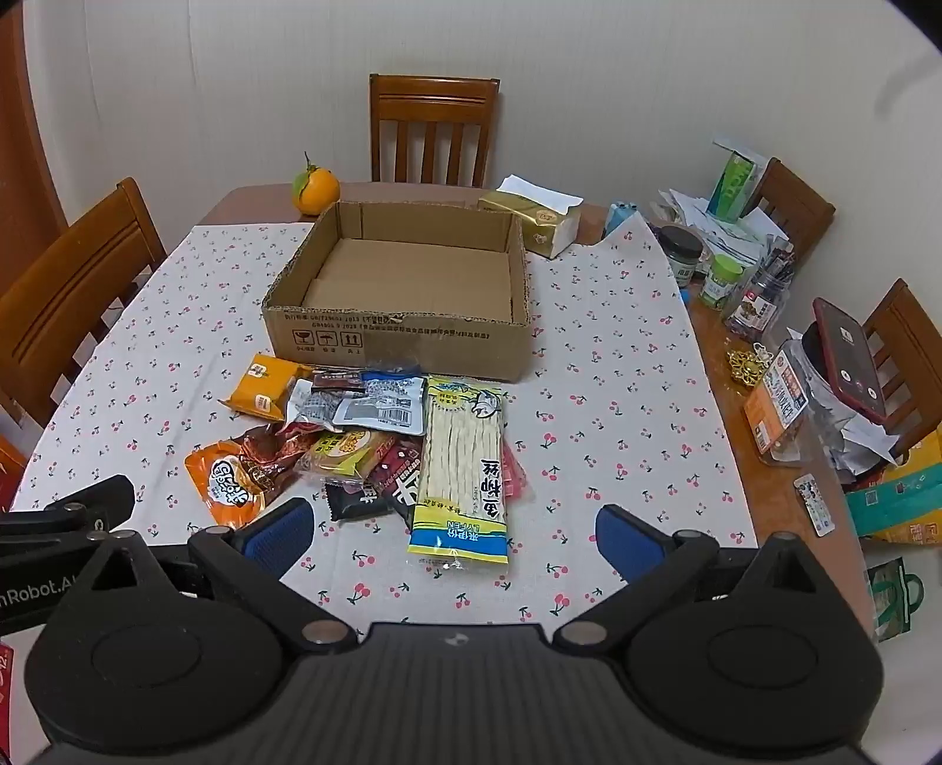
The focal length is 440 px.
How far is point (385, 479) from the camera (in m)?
0.33
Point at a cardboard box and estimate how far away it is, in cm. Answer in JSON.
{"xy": [387, 285], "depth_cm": 51.5}
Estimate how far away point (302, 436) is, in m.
0.36
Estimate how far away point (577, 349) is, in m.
0.49
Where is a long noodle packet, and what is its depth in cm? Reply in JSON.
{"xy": [459, 519], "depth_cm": 30.1}
